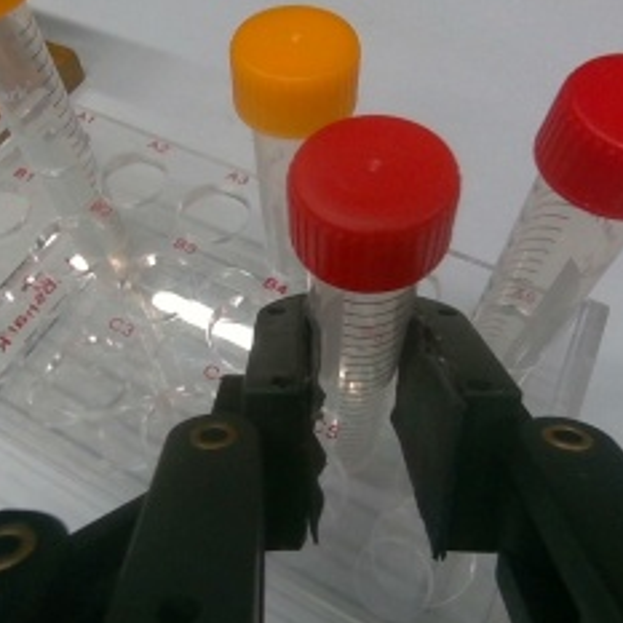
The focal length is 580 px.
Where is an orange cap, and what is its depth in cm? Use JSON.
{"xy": [292, 52], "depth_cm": 8.9}
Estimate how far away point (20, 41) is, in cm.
12.0
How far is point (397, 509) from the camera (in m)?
0.164
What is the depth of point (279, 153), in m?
0.099
